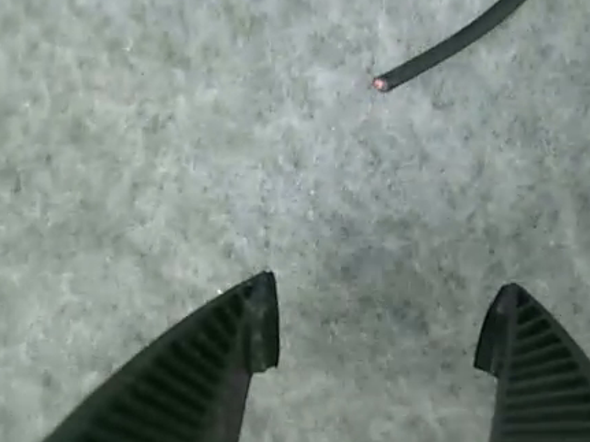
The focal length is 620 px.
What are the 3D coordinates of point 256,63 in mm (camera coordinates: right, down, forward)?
(-9, -38, 149)

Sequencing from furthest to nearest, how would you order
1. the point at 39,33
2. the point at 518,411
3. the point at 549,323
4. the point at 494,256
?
the point at 494,256 → the point at 39,33 → the point at 549,323 → the point at 518,411

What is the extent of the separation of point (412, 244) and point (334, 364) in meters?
0.039

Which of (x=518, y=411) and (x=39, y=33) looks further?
(x=39, y=33)

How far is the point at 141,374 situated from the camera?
0.324 feet

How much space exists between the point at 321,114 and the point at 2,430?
114mm

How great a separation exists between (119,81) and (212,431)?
0.088 meters

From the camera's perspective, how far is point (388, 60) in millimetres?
152

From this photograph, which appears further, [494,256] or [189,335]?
[494,256]

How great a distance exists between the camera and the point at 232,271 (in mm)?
160

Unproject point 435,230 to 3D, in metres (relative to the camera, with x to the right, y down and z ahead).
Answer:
(0.037, 0.003, 0.163)

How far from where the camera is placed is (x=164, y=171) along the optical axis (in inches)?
6.02

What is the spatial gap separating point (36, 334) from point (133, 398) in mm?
76

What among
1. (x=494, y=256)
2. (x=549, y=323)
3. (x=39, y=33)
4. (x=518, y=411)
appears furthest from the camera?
(x=494, y=256)

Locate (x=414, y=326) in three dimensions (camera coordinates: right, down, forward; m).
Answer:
(0.032, 0.029, 0.169)

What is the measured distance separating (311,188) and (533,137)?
2.35 inches

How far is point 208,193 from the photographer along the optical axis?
0.155 metres

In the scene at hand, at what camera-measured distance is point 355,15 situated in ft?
0.486

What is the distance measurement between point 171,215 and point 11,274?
41 millimetres

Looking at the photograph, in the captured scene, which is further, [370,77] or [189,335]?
[370,77]

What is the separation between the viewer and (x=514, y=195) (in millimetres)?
163

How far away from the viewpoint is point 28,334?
15.9cm

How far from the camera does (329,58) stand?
150mm
